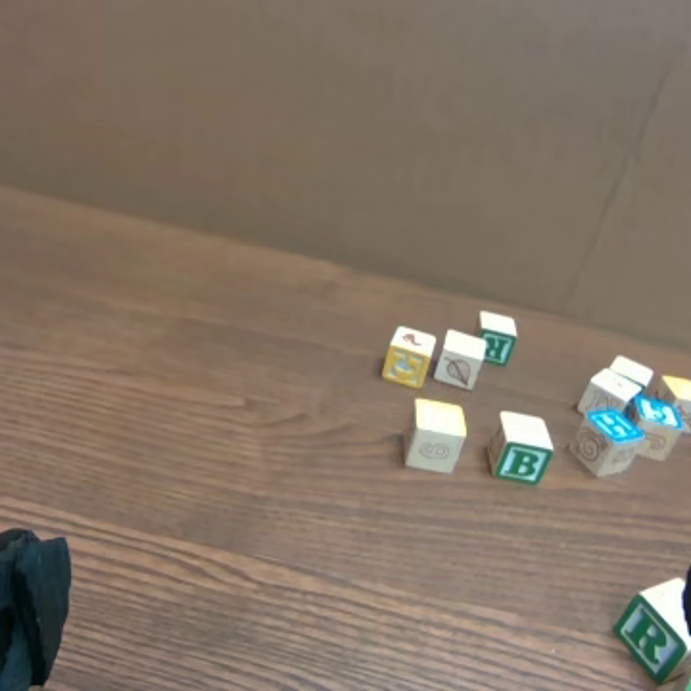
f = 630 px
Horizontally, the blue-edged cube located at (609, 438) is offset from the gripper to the right.
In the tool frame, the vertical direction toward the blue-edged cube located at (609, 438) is down.
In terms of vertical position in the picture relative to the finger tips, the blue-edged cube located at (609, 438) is further up.
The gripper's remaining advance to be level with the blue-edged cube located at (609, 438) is 268 mm.
